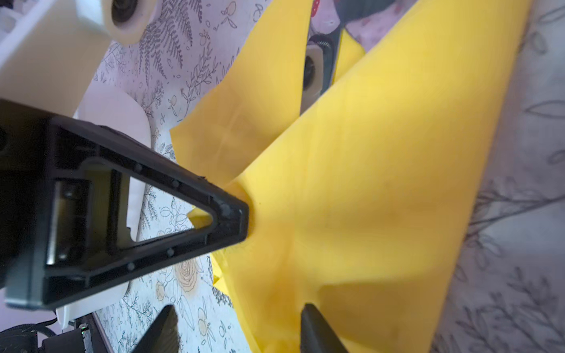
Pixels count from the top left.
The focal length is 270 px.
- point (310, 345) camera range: 0.084 m
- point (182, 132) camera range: 0.190 m
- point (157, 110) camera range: 0.237 m
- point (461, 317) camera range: 0.094 m
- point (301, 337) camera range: 0.096 m
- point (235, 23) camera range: 0.161 m
